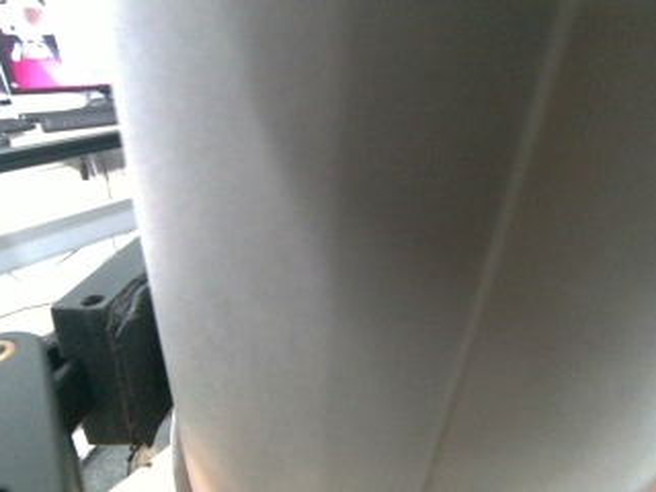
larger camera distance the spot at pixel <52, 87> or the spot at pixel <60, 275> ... the spot at pixel <60, 275>
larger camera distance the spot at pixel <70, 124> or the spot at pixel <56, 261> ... the spot at pixel <56, 261>
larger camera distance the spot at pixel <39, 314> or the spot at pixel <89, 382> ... the spot at pixel <39, 314>
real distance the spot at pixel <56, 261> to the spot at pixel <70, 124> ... 1.0 meters
